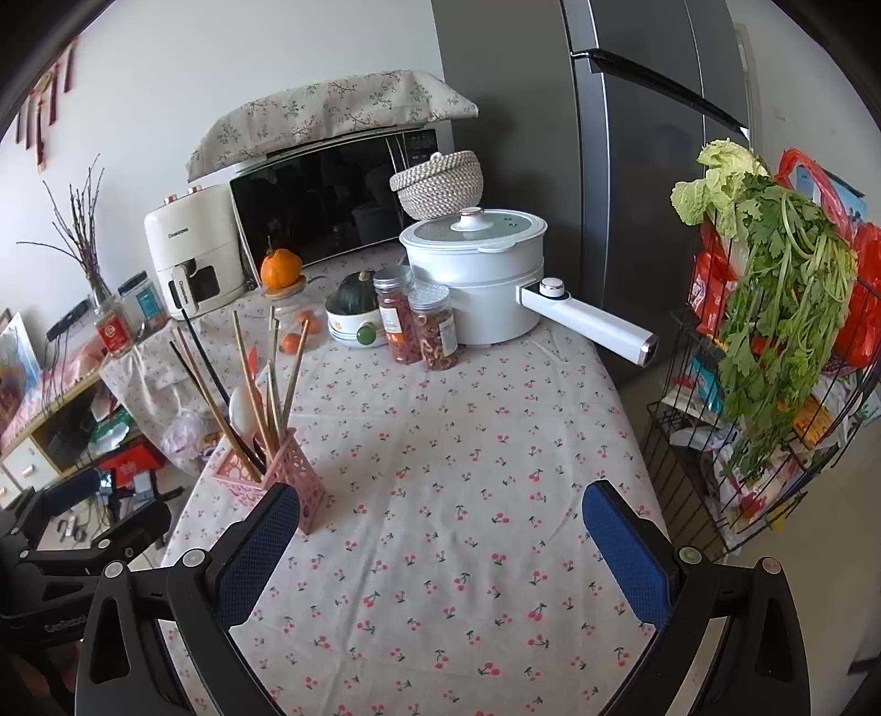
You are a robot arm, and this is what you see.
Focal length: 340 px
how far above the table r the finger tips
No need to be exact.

0.20 m

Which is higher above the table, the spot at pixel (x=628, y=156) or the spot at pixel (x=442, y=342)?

the spot at pixel (x=628, y=156)

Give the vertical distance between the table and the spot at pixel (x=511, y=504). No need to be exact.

0.00 m

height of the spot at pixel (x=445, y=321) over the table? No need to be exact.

0.08 m

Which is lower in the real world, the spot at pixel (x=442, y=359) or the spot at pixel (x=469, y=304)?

the spot at pixel (x=442, y=359)

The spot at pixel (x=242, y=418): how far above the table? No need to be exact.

0.12 m

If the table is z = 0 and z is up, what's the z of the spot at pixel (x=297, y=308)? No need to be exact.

0.09 m

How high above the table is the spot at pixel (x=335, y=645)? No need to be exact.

0.00 m

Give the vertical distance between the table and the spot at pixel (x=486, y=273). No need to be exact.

0.14 m

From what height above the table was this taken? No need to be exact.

0.31 m

